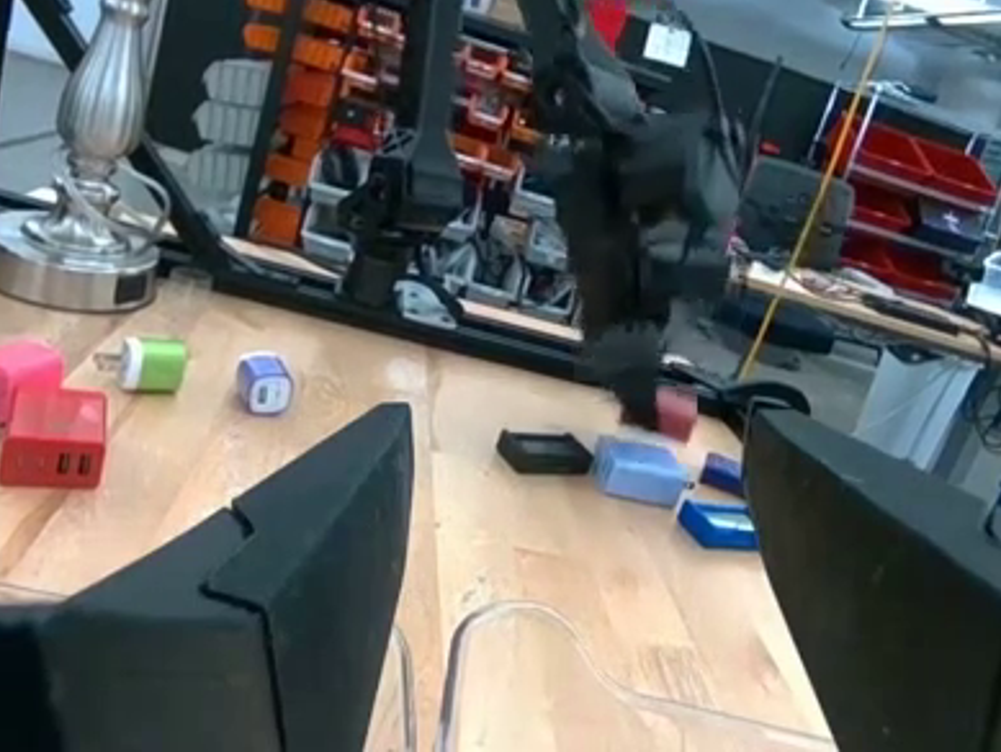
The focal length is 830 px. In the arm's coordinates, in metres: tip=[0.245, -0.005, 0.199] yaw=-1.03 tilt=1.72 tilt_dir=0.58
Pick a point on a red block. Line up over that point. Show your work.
Red block: at (60, 415)
Where the gripper would land: below the picture
Error right in the picture ≈ -0.182 m
Error up in the picture ≈ 0.276 m
Picture right, in the arm's axes = (cos(yaw), sin(yaw)) = (cos(-1.03), sin(-1.03)) = (0.515, -0.857)
Picture up, in the arm's axes = (-sin(yaw), cos(yaw)) = (0.857, 0.515)
Move = error right × picture right + error up × picture up = -0.182 × (0.515, -0.857) + 0.276 × (0.857, 0.515) = (0.143, 0.298) m
Goal = tip + move = (0.245, -0.005) + (0.143, 0.298) = (0.388, 0.293) m
Length of the move = √(0.143² + 0.298²) = 0.331 m
Lined up already (within 0.02 m)? 0.331 ≥ 0.02, so no
